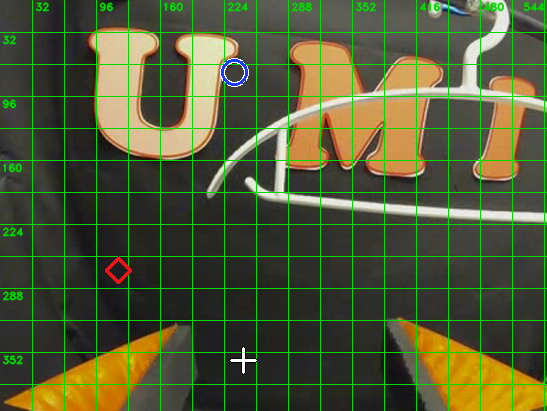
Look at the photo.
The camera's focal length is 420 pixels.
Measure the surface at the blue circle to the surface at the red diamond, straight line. 60.4 cm.
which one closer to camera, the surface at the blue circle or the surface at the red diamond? The surface at the blue circle.
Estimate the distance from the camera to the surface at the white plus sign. 104.9 cm.
